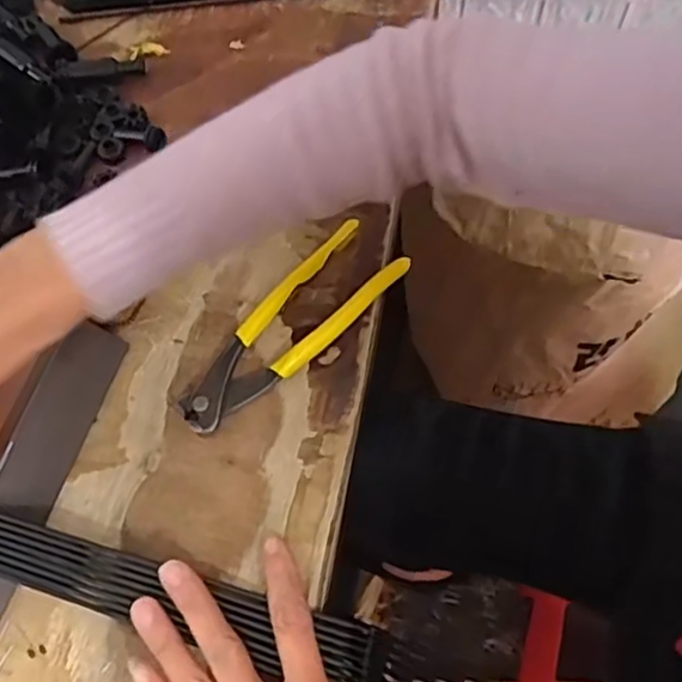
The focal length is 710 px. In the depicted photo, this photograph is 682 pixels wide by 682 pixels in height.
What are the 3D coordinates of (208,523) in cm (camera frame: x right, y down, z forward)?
(-7.4, 10.1, 39.0)

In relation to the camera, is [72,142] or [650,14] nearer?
[72,142]

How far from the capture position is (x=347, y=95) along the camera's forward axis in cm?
34.6

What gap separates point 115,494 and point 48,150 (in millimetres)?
261

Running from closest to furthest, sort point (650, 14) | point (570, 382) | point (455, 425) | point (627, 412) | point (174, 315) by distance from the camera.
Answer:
point (174, 315)
point (455, 425)
point (650, 14)
point (570, 382)
point (627, 412)

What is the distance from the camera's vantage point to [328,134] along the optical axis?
345mm

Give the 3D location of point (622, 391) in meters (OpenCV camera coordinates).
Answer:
(0.452, 0.081, 1.175)

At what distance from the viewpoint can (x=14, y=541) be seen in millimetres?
365

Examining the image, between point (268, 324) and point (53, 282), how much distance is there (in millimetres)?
152

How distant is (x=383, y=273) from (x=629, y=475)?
0.669ft

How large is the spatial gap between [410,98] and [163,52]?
0.276m

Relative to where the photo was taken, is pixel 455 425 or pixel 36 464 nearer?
pixel 36 464

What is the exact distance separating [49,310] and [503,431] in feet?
1.032

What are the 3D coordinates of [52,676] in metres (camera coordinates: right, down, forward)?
(-0.148, 0.172, 0.356)

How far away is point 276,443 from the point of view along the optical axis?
409 millimetres

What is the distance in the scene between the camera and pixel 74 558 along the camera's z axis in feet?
1.200

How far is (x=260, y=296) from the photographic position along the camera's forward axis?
0.454m

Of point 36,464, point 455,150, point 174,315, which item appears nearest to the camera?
point 455,150

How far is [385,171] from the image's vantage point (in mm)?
370

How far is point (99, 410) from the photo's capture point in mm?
420

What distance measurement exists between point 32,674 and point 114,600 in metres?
0.057

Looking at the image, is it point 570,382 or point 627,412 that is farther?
point 627,412

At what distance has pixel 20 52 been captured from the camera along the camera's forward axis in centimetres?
51.8
